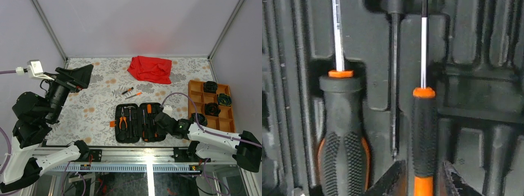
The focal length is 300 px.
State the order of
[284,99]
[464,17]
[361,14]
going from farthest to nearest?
[284,99] → [361,14] → [464,17]

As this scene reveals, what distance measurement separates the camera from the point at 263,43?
214mm

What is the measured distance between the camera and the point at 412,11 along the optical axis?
0.157 meters

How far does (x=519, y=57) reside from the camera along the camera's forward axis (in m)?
0.134

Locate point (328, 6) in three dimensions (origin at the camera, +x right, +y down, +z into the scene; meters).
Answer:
(-0.034, -0.049, 0.170)

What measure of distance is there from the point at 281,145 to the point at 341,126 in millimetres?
47

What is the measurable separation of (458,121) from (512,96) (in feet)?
0.102

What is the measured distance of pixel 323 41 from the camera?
17.6 centimetres

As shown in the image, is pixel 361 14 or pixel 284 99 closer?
pixel 361 14

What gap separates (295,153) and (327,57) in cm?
6.6

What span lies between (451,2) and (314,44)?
0.081 m

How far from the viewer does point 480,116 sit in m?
0.160

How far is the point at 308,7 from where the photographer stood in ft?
0.573

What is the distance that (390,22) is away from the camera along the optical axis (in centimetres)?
15.9

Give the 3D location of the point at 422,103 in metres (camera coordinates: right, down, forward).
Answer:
(0.015, 0.003, 0.145)

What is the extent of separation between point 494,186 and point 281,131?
0.134m

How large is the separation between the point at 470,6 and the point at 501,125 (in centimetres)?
6.2

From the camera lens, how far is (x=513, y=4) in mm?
134

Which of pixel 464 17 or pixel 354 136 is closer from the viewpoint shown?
pixel 464 17

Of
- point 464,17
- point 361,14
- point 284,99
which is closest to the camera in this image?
point 464,17

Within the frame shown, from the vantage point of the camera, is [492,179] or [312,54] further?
[312,54]

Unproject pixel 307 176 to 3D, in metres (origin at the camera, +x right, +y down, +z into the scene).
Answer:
(-0.055, 0.051, 0.193)

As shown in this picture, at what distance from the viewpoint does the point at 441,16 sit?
14.7 cm
